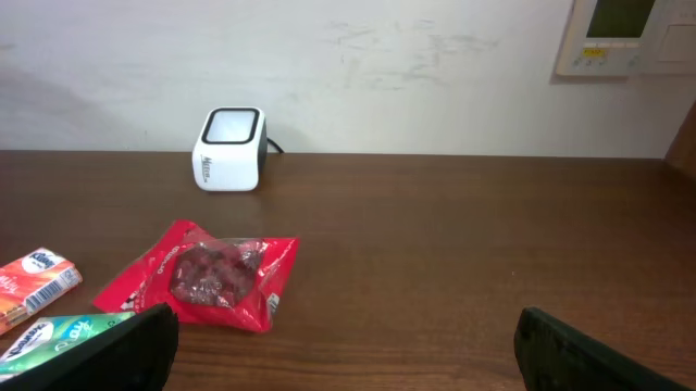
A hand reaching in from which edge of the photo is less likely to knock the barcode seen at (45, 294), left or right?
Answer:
right
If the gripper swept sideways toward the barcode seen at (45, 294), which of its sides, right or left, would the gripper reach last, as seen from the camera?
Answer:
left
